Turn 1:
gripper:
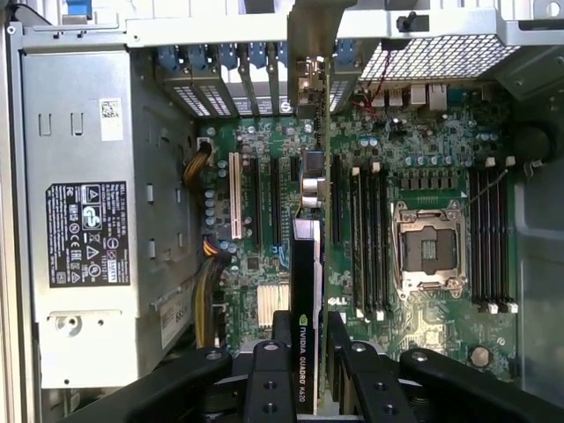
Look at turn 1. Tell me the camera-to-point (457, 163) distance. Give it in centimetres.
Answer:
35.6 cm.
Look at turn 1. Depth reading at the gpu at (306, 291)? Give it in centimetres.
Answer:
14.0 cm.
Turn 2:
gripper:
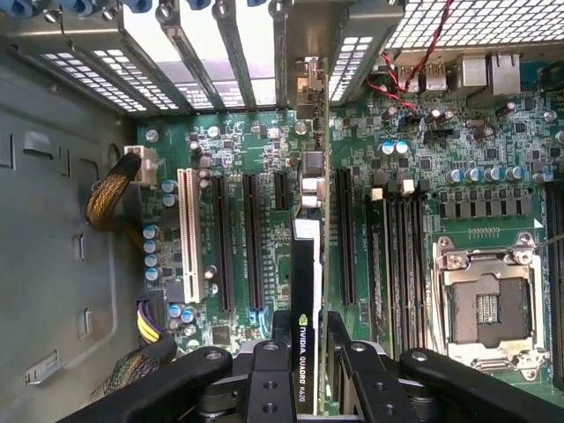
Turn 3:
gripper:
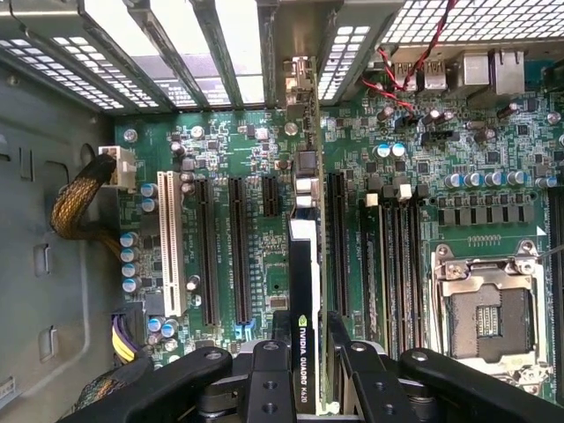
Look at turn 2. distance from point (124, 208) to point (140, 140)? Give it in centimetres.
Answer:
4.8 cm.
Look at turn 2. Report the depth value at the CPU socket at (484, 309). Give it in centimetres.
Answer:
23.4 cm.
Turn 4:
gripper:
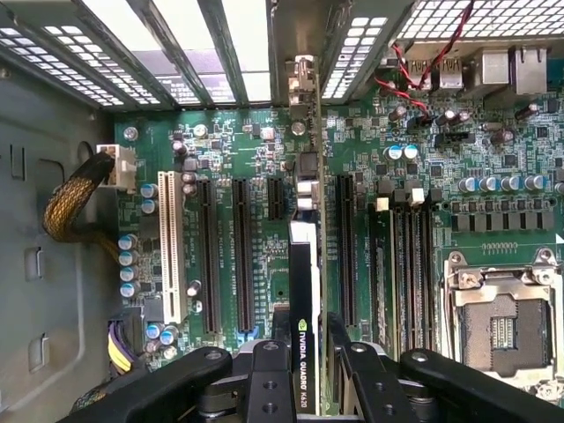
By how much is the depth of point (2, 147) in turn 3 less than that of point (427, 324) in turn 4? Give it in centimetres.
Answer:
7.4 cm.
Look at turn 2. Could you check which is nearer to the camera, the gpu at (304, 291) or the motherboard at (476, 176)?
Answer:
The gpu.
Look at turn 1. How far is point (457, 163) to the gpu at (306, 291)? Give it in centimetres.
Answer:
28.7 cm.
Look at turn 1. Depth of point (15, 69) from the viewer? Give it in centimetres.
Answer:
20.9 cm.
